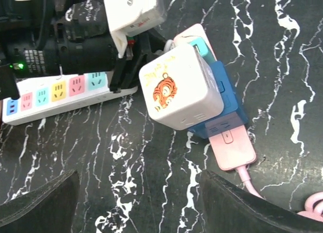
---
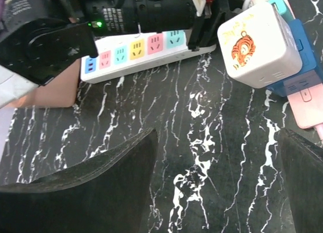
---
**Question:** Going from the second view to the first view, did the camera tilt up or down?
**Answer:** Up

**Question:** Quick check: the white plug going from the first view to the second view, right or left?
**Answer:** Right

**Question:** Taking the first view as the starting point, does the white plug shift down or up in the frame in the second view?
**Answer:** Up

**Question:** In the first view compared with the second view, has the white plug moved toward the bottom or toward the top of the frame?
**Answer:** Toward the bottom

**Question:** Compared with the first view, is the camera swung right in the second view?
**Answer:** No

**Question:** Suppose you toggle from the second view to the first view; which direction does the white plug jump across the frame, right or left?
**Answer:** Left

